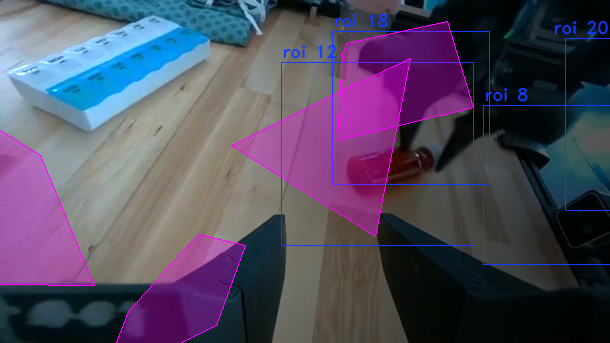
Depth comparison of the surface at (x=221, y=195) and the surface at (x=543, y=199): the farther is the surface at (x=543, y=199).
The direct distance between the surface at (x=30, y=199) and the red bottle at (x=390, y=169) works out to 0.302 meters.
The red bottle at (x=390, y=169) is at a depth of 0.298 meters.
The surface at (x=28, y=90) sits 0.283 meters from the camera.
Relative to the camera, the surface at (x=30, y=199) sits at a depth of 0.237 meters.
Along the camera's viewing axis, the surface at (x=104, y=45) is 0.335 meters out.
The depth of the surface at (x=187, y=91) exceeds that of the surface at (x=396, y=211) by 0.064 meters.
